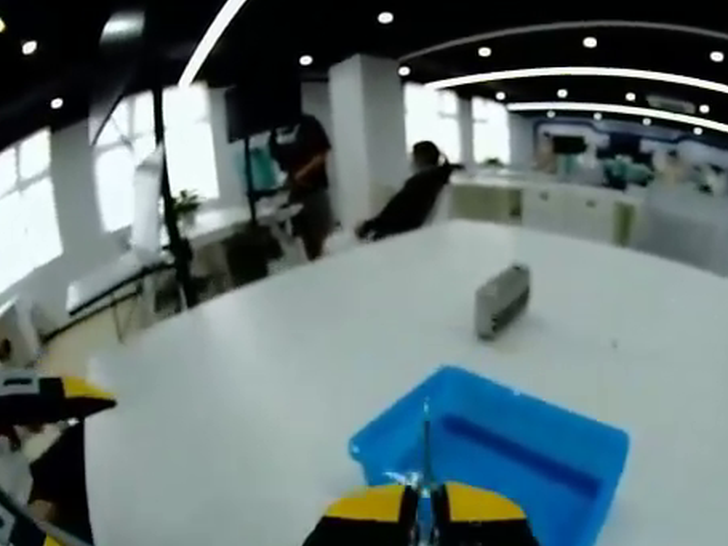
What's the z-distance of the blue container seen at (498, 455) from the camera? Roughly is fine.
23 cm
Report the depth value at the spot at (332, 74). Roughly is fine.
365 cm
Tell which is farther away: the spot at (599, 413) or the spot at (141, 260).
the spot at (141, 260)
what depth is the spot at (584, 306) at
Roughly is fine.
46 cm
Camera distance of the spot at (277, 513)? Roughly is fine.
21 cm
